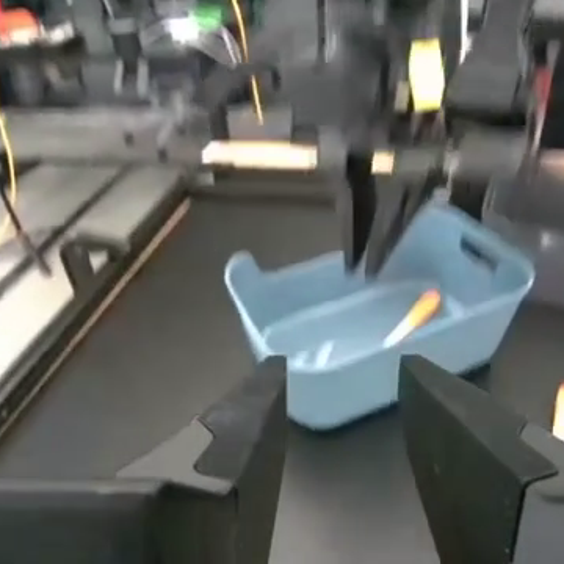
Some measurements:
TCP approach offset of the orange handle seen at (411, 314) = 31.6 centimetres.
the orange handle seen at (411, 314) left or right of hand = Right.
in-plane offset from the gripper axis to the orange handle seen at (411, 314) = Right 9.1 centimetres; down 11.9 centimetres.
